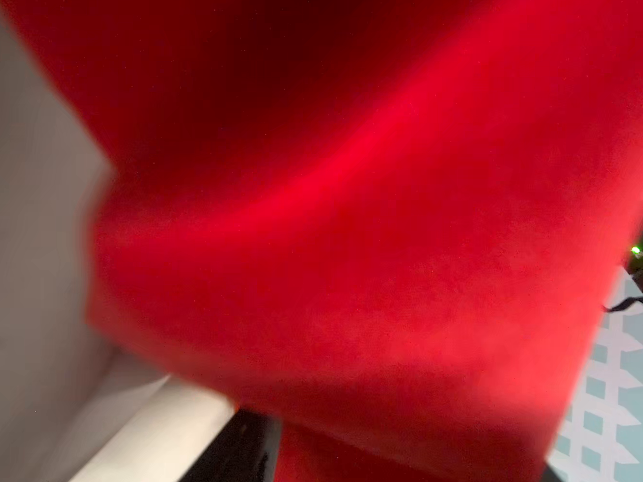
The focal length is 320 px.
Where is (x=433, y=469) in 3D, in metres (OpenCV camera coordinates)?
(0.025, 0.047, 0.072)

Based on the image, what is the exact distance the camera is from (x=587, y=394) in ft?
1.85

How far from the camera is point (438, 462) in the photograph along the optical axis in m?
0.07

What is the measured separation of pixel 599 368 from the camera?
55.0 cm

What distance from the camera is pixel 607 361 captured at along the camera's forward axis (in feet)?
1.78

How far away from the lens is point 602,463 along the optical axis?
21.22 inches

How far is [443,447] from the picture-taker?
0.07 metres

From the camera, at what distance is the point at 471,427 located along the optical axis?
74mm

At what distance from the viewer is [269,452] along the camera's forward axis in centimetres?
7.6

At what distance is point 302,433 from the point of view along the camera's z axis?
84 mm
